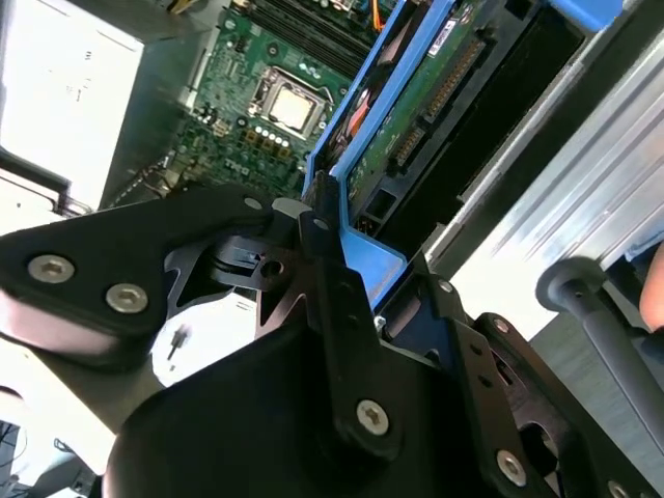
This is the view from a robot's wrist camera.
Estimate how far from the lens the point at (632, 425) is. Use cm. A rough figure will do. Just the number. 195
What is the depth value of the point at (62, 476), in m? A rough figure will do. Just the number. 1.94
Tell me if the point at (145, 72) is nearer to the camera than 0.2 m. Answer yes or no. no
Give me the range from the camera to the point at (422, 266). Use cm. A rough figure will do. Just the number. 14
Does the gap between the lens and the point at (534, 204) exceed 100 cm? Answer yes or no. no
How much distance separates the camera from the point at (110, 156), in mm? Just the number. 286
